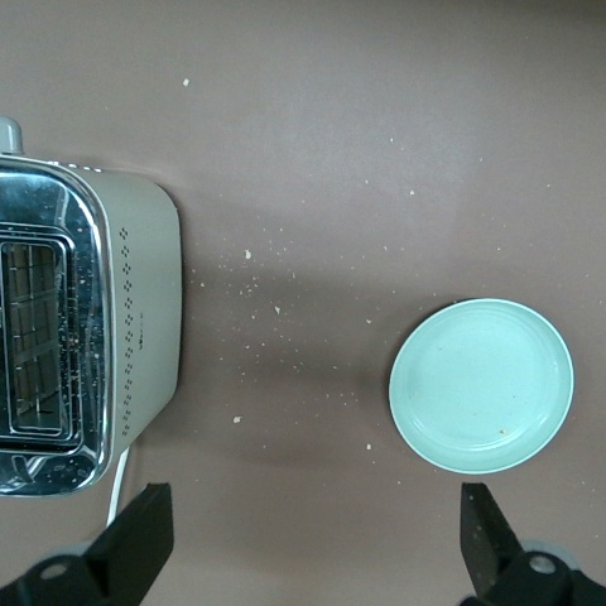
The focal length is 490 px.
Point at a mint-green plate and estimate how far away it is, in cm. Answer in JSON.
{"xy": [484, 378], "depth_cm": 53.8}
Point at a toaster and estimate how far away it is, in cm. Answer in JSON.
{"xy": [73, 249], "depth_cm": 32.6}
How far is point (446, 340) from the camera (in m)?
0.53
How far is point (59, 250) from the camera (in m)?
0.33
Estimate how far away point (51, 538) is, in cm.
57.5
